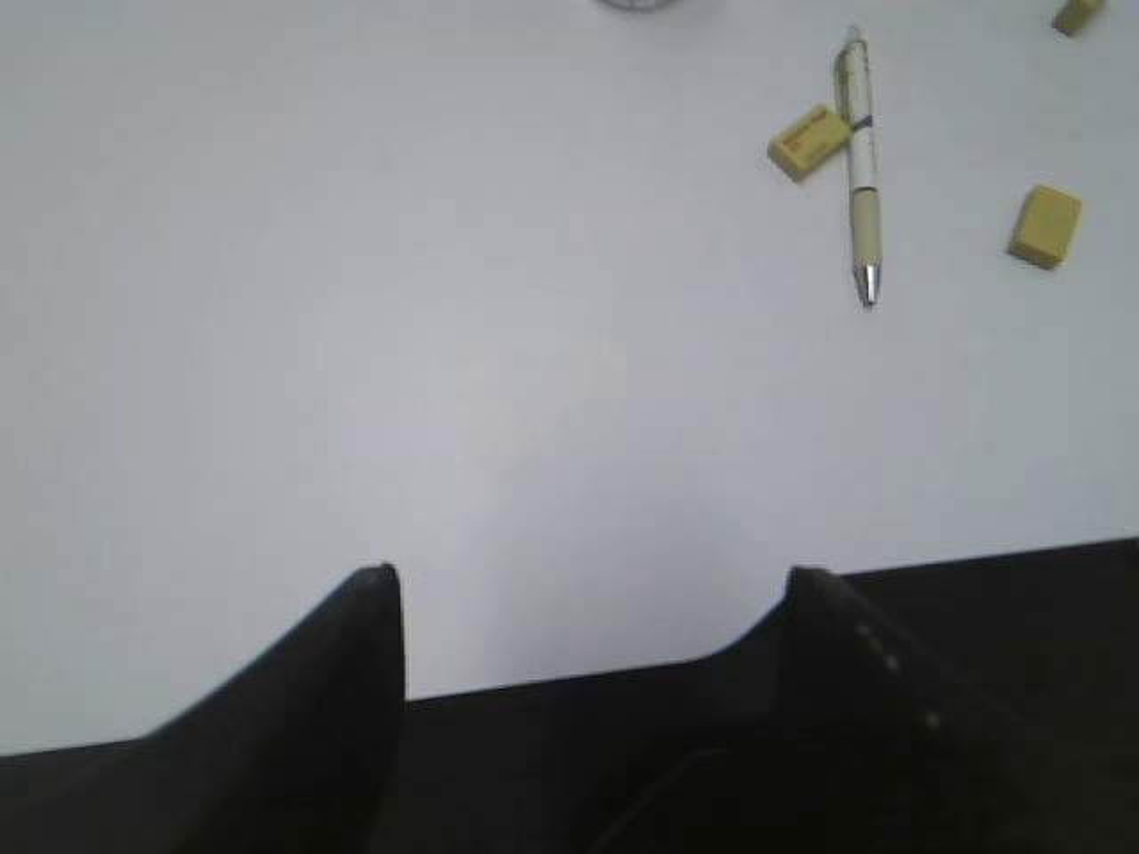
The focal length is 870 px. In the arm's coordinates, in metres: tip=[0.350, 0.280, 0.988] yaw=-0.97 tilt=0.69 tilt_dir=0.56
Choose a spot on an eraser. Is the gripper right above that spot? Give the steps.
Eraser: pixel (805, 146)
Where the gripper would land: (554, 668)
Error right in the picture ≈ 0.109 m
Error up in the picture ≈ 0.224 m
Picture right, in the arm's axes = (cos(yaw), sin(yaw)) = (cos(-0.97), sin(-0.97)) = (0.565, -0.825)
Picture up, in the arm's axes = (-sin(yaw), cos(yaw)) = (0.825, 0.565)
Move = error right * picture right + error up * picture up = 0.109 * (0.565, -0.825) + 0.224 * (0.825, 0.565) = (0.246, 0.037) m
New position = tip + move = (0.350, 0.280) + (0.246, 0.037) = (0.596, 0.317) m
Length of the move = sqrt(0.246^2 + 0.037^2) = 0.249 m
Lined up (within 0.02 m)? 0.249 >= 0.02, so no
